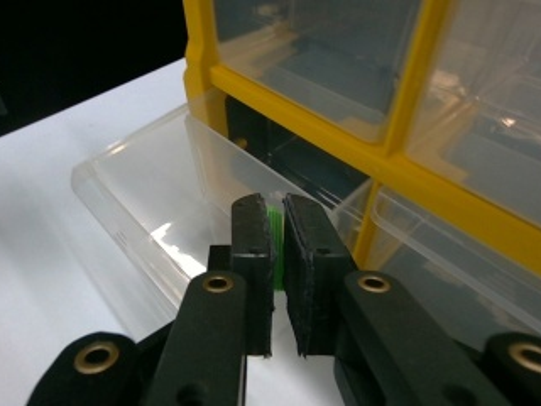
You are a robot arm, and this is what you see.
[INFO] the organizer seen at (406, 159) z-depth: 158 mm
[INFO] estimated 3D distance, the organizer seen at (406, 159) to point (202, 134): 119 mm
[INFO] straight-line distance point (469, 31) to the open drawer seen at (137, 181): 178 mm
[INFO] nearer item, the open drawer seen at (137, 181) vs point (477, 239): point (477, 239)
